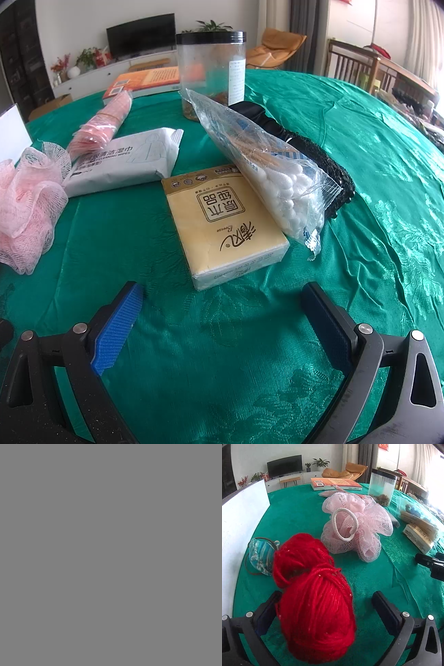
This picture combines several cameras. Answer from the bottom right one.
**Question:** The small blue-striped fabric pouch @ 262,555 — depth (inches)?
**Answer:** about 4.1 in

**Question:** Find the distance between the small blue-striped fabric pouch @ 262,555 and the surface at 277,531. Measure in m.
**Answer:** about 0.090 m

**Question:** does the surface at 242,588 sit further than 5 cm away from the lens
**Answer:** yep

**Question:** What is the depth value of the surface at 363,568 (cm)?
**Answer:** about 13.4 cm

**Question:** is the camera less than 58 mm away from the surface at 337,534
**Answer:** nope

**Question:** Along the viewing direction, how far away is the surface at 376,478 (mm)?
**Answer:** about 231 mm

